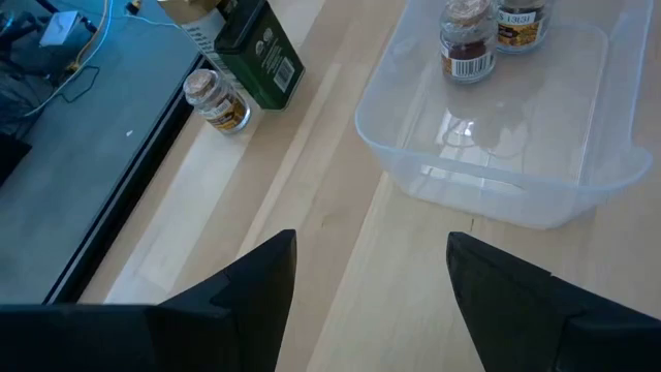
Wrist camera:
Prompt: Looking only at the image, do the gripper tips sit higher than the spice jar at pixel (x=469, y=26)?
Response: No.

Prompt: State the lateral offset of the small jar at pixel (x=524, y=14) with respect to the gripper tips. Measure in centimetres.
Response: Something like 12.7 cm right.

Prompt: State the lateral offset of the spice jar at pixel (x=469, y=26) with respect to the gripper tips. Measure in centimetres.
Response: Something like 8.3 cm right.

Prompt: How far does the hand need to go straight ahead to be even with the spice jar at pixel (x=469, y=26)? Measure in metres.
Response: About 0.158 m, forward only.

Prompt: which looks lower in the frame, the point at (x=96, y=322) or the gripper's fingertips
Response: In the frame, the point at (x=96, y=322) appears lower than the gripper's fingertips.

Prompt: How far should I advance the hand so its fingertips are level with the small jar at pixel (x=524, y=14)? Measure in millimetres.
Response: Still 171 mm.

